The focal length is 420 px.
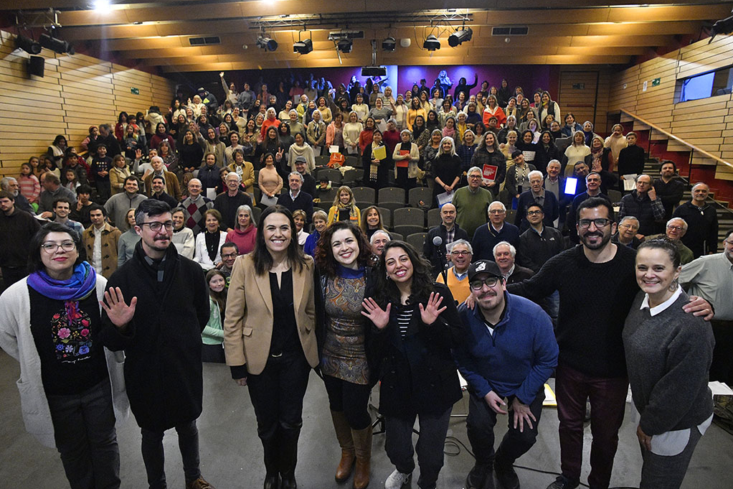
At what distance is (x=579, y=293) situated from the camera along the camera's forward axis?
6.92 ft

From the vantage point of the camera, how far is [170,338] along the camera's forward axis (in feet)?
6.60

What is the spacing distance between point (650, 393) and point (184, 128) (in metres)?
8.74

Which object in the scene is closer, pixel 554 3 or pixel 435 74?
pixel 554 3

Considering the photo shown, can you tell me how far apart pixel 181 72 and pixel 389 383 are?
14.3 m

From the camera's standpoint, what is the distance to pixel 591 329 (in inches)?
81.9

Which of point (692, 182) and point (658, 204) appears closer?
point (658, 204)

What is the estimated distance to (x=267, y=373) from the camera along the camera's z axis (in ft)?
7.12

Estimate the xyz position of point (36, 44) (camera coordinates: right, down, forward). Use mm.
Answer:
(-6350, -3836, 8068)

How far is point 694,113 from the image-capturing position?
8.78m

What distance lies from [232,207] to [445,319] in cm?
388

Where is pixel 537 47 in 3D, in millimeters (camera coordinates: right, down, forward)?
(4358, -5008, 10848)

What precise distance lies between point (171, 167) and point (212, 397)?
5613 millimetres

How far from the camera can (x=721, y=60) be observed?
8038mm

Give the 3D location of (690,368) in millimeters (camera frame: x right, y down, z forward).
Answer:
(1263, 482, 1652)

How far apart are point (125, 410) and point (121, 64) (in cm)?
1218

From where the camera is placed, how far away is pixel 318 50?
11.5m

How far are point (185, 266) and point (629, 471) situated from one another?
2.85 meters

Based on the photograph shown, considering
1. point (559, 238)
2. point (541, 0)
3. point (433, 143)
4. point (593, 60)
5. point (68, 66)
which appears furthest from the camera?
point (593, 60)

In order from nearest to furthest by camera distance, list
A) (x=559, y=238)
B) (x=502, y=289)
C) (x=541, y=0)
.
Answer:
1. (x=502, y=289)
2. (x=559, y=238)
3. (x=541, y=0)

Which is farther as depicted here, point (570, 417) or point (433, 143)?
point (433, 143)

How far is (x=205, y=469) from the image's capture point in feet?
8.46

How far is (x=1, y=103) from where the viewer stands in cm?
770
